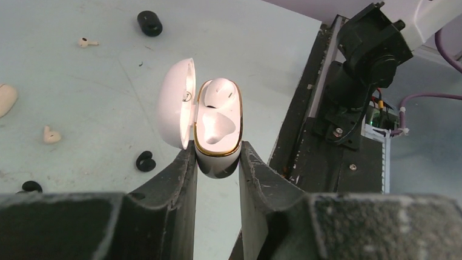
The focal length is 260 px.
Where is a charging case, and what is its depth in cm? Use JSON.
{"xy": [183, 114], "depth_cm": 11.2}
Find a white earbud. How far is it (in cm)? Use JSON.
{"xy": [220, 90], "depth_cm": 13.2}
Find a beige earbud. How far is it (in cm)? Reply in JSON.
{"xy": [51, 135], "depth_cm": 31.8}
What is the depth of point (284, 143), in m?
0.381
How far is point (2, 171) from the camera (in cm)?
29.0
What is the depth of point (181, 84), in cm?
11.7
